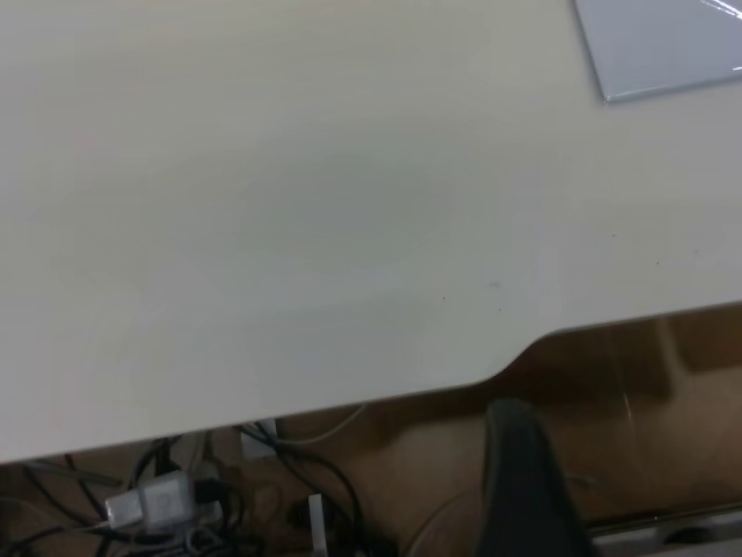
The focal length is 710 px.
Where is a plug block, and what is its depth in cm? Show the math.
Position in the image: (164, 500)
Edge pixels: (160, 476), (172, 523)
Span in the image = √((172 - 160)² + (523 - 476)²) = 49 px
True span ≈ 7.5 cm
Depth = focal length × true span / span in the image = 710 × 7.5 / 49 = 108.7 cm
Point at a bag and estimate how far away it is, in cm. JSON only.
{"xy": [661, 48], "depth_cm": 49.4}
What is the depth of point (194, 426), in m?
0.435
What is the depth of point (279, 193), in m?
0.472
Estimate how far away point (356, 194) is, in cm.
47.1
